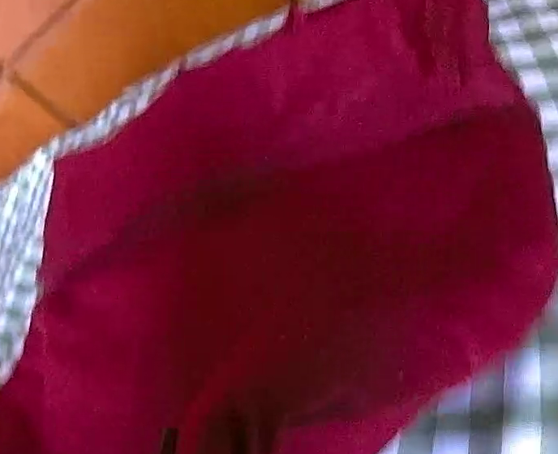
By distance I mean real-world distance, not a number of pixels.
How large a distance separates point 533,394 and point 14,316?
472mm

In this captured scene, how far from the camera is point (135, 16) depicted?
0.556 m

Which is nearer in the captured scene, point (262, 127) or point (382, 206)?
point (382, 206)

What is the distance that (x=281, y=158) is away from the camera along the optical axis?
29.4cm

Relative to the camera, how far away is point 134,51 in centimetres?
59.8

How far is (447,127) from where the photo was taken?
0.800ft

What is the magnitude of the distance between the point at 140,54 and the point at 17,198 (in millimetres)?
272

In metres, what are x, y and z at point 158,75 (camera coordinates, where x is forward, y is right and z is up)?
(0.578, -0.139, 0.187)

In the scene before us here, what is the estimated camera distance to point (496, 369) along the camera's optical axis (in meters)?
0.174

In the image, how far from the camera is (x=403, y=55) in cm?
28.3

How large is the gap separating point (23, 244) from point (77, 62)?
0.840 ft

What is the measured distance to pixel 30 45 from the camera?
587mm

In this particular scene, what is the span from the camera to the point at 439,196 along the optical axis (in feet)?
0.726

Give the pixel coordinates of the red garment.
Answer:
[292,198]

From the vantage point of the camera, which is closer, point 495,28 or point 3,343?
point 495,28

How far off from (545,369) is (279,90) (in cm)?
23.5

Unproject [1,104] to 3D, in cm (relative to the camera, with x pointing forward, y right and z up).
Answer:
(66.9, -41.3, 20.5)

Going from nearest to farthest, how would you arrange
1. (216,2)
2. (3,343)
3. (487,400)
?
1. (487,400)
2. (3,343)
3. (216,2)
